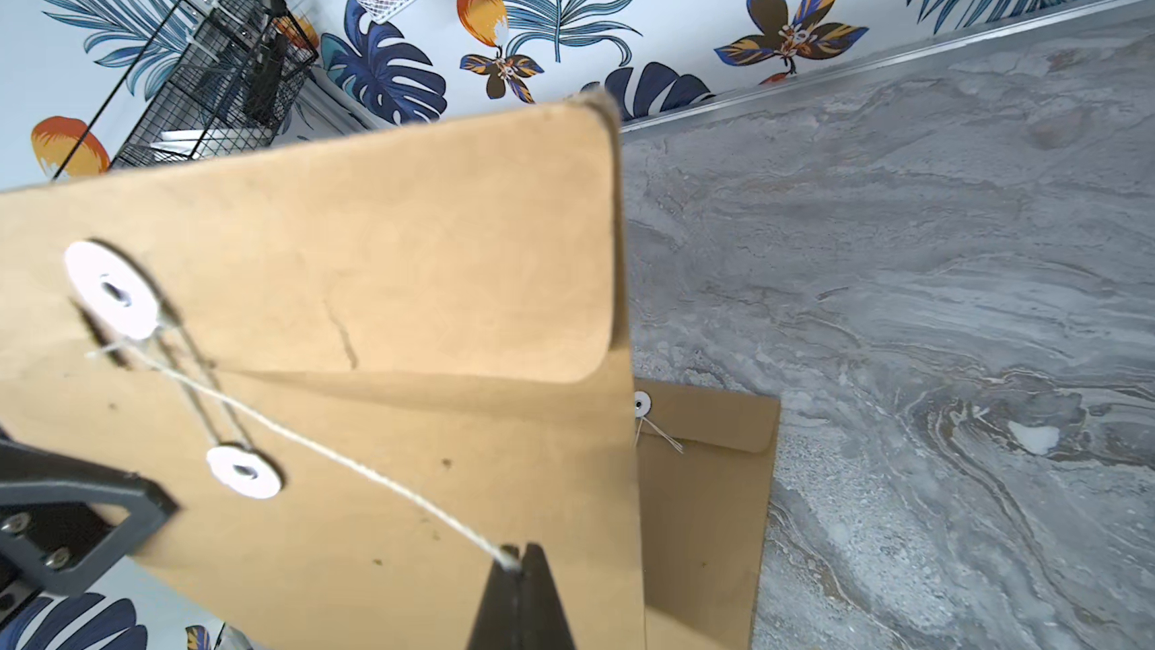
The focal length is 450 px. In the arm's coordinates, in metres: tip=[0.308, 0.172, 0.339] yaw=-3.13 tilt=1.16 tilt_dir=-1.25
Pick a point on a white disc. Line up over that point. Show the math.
White disc: at (114, 290)
Where the gripper would land: (653, 597)
Gap right in the picture ~ -0.069 m
Gap up in the picture ~ 0.053 m
Picture right, in the arm's axes = (cos(yaw), sin(yaw)) = (cos(-3.13), sin(-3.13)) = (-1.000, -0.012)
Picture up, in the arm's axes = (-sin(yaw), cos(yaw)) = (0.012, -1.000)
Move = gap right * picture right + gap up * picture up = -0.069 * (-1.000, -0.012) + 0.053 * (0.012, -1.000) = (0.070, -0.052) m
Goal = tip + move = (0.308, 0.172) + (0.070, -0.052) = (0.378, 0.120) m
Distance to move = sqrt(0.070**2 + (-0.052)**2) = 0.087 m
Lined up before moving (within 0.02 m)? 0.087 >= 0.02, so no
